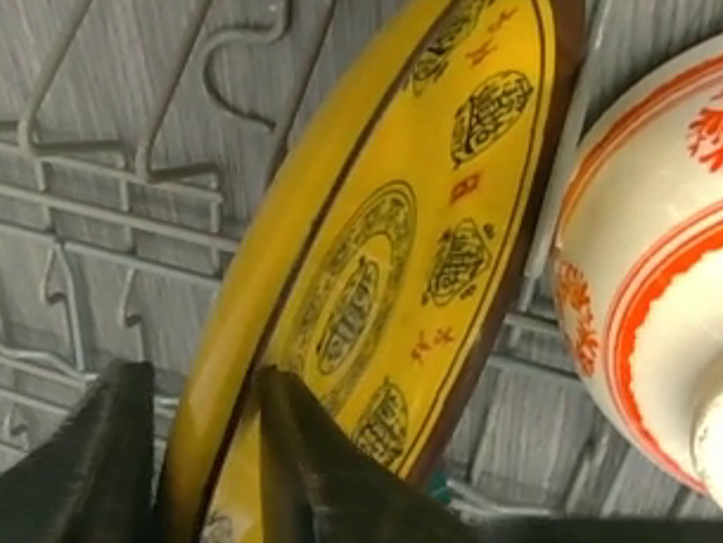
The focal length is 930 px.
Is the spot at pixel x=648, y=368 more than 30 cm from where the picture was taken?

No.

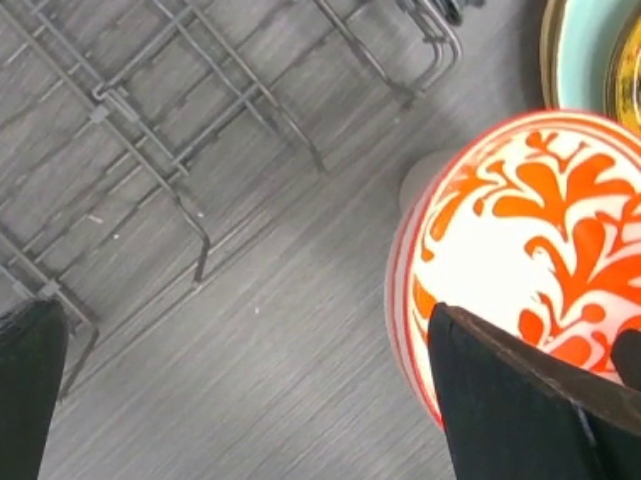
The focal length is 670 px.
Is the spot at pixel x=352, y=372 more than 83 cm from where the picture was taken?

No.

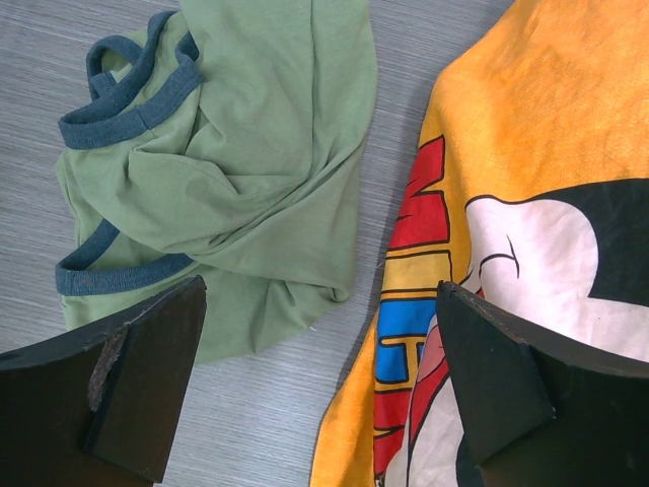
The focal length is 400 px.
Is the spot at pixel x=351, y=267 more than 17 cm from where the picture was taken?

Yes.

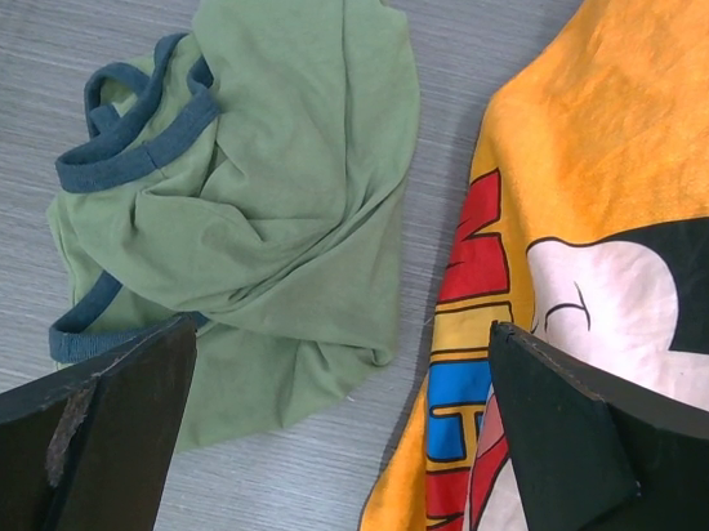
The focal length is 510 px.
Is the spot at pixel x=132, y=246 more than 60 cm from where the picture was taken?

No.

